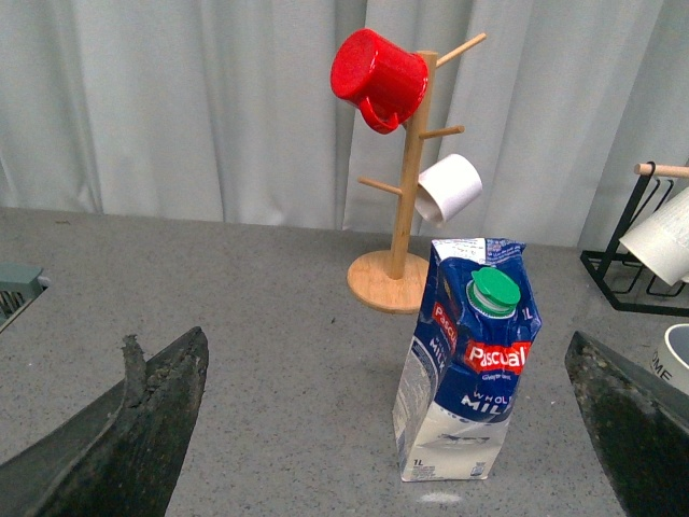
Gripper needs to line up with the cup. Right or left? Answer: right
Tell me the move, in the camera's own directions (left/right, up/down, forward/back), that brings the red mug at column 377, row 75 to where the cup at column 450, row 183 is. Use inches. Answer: right 3.8 inches, down 2.9 inches, forward 4.8 inches
